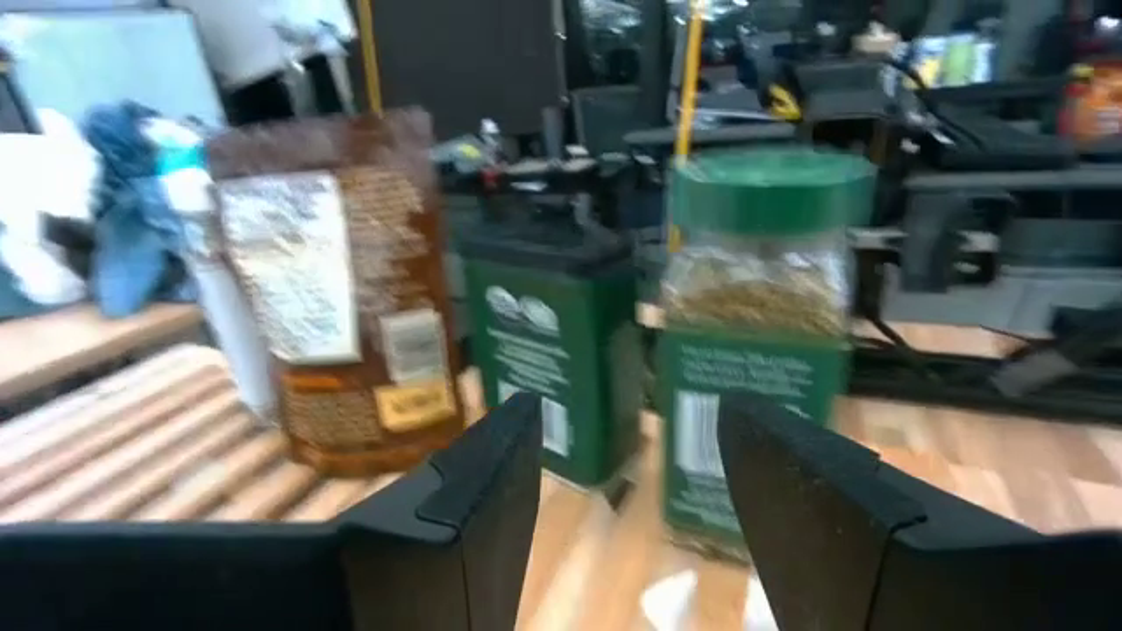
If the packet at x=325, y=181 were stacked directly on top of the green-lidded jar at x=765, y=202, which way would the packet at x=325, y=181 have to shift sideways in the image: right or left?
Answer: right
Answer false or true: the packet at x=325, y=181 is to the left of the green-lidded jar.
Answer: true
In 'the green-lidded jar is ___ the camera than the packet at x=325, y=181', which phrase, closer to or farther from, would make the sentence right?
Answer: closer to
If the arm drove the camera straight at either of the packet at x=325, y=181 or the green-lidded jar at the same speed, which would leave more time to stop before impact?
Answer: the packet
